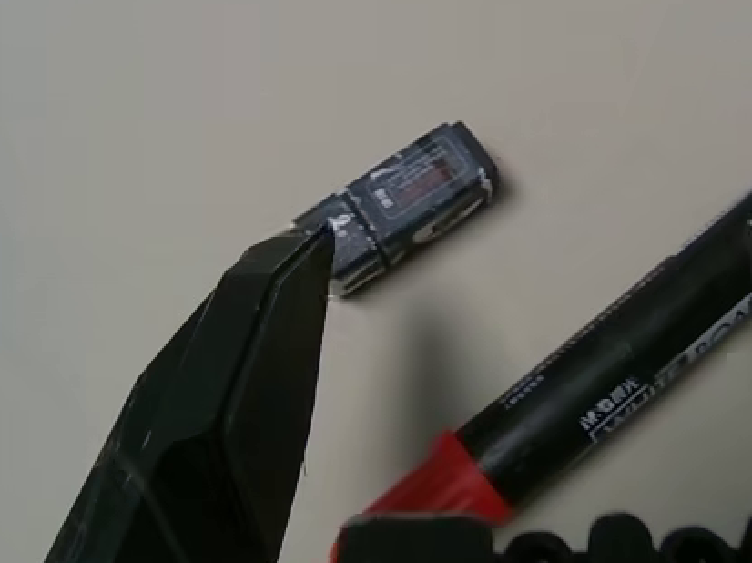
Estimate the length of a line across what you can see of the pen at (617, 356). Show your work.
Real span ~ 1.8 cm
Edges: (590, 323), (652, 399)
Span in the image = sqrt((652 - 590)**2 + (399 - 323)**2) = 98 px
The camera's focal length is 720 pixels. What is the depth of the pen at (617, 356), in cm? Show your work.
Depth = focal length * real span / span in the image = 720 * 1.8 / 98 = 13.2 cm
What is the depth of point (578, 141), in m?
0.157
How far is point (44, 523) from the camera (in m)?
0.135
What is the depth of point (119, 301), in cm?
15.0
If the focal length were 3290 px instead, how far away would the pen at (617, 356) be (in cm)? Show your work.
Depth = focal length * real span / span in the image = 3290 * 1.8 / 98 = 60.4 cm
